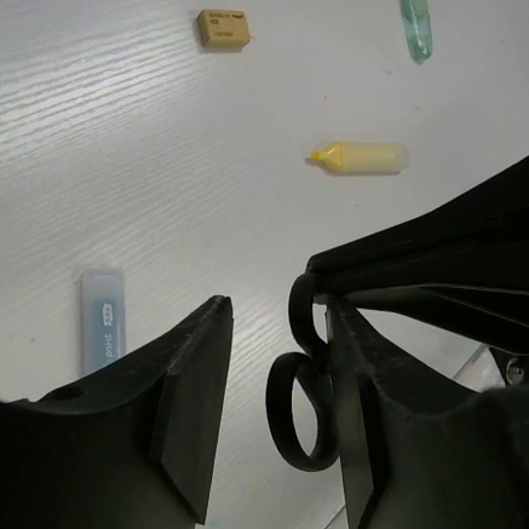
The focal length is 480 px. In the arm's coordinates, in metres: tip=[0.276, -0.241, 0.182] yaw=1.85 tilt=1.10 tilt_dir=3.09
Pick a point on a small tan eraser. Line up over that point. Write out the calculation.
Small tan eraser: pixel (223, 28)
Going straight down, the gripper lands at: (137, 307)
Offset right in the image ≈ 0.046 m
Offset up in the image ≈ 0.189 m
Image right, in the arm's axes = (cos(yaw), sin(yaw)) = (cos(1.85), sin(1.85)) = (-0.276, 0.961)
Image up, in the arm's axes = (-sin(yaw), cos(yaw)) = (-0.961, -0.276)
Move = offset right × image right + offset up × image up = 0.046 × (-0.276, 0.961) + 0.189 × (-0.961, -0.276) = (-0.194, -0.008) m
Goal = tip + move = (0.276, -0.241) + (-0.194, -0.008) = (0.082, -0.249) m
Length of the move = √((-0.194)² + (-0.008)²) = 0.194 m
Lined up before moving (within 0.02 m)? 0.194 ≥ 0.02, so no
